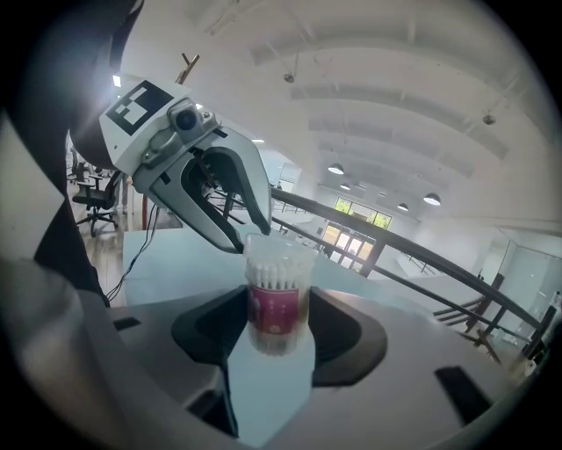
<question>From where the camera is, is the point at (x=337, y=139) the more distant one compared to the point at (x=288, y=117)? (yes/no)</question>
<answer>Yes.</answer>
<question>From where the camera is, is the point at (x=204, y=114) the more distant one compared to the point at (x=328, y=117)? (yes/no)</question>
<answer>No.</answer>
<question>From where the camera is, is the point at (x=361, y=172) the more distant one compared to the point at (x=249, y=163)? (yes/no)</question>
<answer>Yes.</answer>
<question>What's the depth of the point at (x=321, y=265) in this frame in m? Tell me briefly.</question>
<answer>I'd estimate 0.7 meters.</answer>
